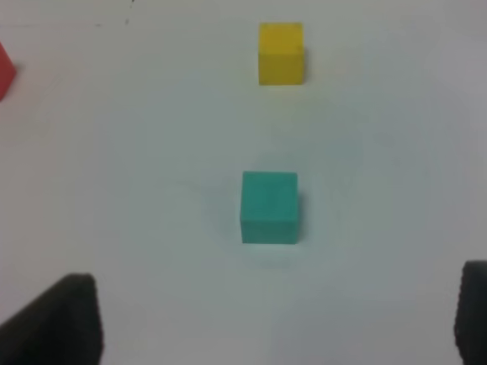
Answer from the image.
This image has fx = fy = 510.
**Question:** Quick one: the teal cube near [270, 206] wider than 30 millimeters? (yes/no)
**Answer:** yes

**Question:** is a 78 millimeters opening between the fingers too small for the yellow cube near [282, 52]? (yes/no)
**Answer:** no

**Question:** Where is the yellow cube near [282, 52] vertically in the frame compared to the teal cube near [270, 206], up or down?
**Answer:** up

